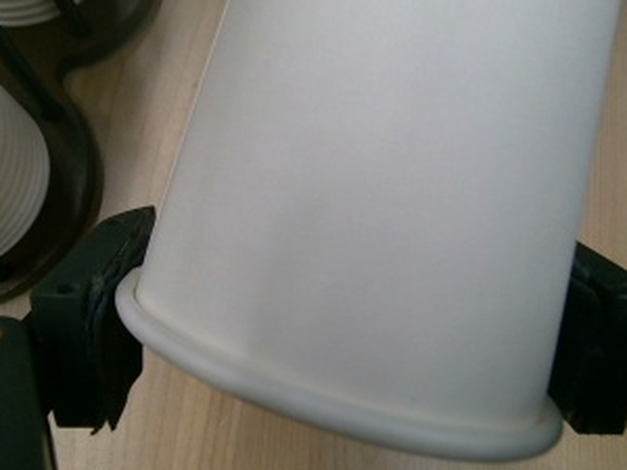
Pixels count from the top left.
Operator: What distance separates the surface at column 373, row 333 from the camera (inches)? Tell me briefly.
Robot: Around 2.3 inches.
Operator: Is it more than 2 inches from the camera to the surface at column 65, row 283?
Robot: yes
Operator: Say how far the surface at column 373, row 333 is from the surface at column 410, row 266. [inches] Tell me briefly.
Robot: Around 0.4 inches.
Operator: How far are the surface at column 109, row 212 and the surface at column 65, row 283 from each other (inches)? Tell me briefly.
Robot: Estimated: 4.7 inches.
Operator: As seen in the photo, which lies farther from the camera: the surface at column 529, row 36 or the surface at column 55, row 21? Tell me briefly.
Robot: It would be the surface at column 55, row 21.
